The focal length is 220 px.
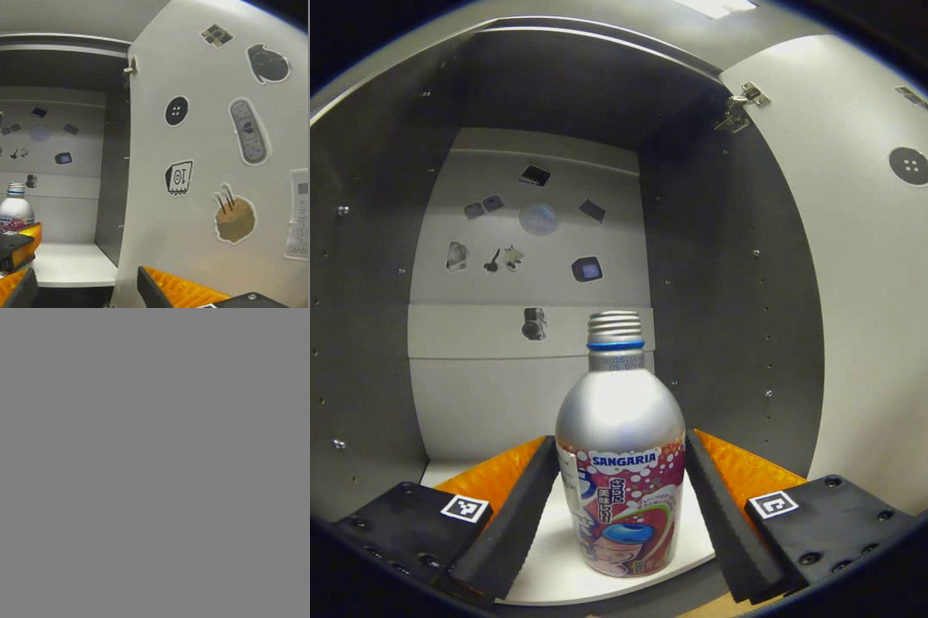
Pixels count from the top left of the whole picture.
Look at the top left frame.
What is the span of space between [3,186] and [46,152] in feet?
0.470

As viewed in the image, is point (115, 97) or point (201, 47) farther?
point (115, 97)

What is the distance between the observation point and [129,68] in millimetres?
337

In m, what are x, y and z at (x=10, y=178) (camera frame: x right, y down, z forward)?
(-0.336, 0.058, 0.410)

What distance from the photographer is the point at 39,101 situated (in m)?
0.486

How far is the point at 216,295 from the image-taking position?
0.091m

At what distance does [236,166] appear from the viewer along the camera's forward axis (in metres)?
0.137

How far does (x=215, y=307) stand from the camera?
0.226 ft

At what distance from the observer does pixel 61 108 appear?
0.510 meters

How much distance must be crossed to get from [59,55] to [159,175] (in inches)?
13.69

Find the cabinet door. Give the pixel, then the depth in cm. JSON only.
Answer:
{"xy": [255, 164], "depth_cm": 12.2}

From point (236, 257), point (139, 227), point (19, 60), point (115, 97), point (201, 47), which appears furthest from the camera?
point (115, 97)

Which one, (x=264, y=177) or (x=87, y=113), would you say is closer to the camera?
(x=264, y=177)

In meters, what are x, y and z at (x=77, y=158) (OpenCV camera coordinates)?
(-0.190, 0.010, 0.501)

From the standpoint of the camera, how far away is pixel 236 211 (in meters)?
0.127

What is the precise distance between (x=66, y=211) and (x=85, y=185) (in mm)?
91

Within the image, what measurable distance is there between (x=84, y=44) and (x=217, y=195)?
412mm

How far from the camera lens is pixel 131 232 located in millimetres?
257
